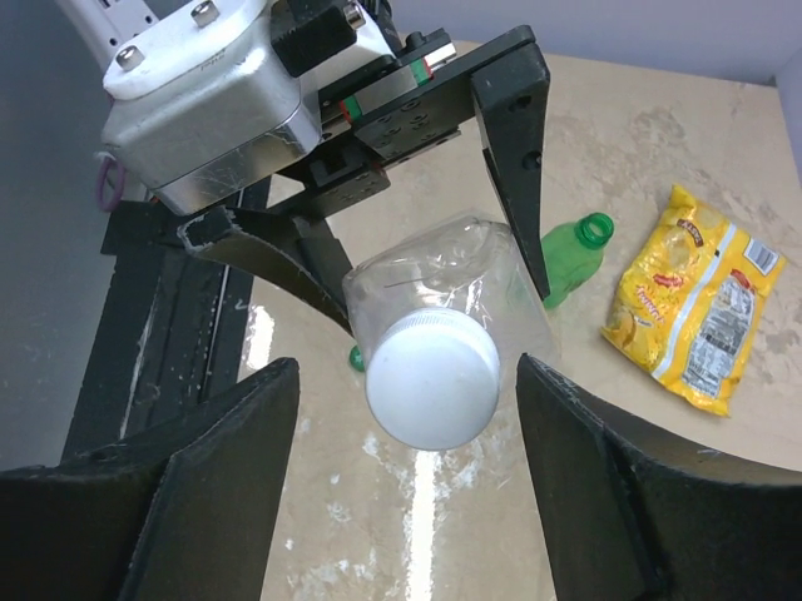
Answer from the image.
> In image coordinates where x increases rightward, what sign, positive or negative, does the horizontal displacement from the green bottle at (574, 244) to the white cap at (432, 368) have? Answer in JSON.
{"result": "negative"}
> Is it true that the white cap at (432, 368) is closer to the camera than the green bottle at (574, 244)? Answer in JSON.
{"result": "yes"}
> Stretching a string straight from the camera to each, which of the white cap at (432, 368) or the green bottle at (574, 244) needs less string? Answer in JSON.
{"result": "the white cap"}
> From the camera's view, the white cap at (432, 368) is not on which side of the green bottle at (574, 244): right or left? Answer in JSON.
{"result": "right"}
